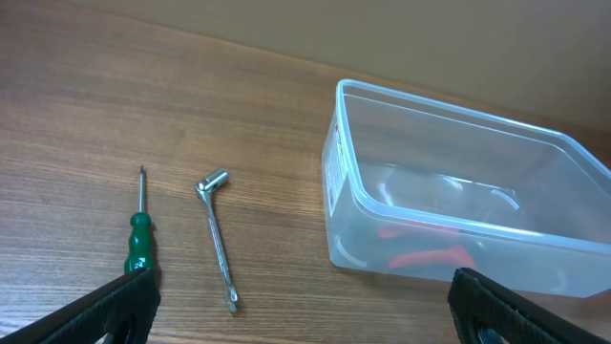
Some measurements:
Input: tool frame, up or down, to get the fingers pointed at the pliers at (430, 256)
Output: Down.
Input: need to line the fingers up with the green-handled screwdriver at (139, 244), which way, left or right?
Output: Left.
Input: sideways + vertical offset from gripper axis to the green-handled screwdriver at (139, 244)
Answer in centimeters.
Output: 12.5 cm to the left and 7.8 cm down.
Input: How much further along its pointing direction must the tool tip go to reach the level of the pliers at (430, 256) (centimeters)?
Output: 13.0 cm.
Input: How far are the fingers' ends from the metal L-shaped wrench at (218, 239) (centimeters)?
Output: 18.8 cm.
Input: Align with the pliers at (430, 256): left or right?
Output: Right.
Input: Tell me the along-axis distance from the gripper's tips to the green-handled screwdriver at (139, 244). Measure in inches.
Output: 4.5 in.
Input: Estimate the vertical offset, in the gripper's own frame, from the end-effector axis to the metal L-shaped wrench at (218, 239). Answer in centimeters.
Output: 9.6 cm down.
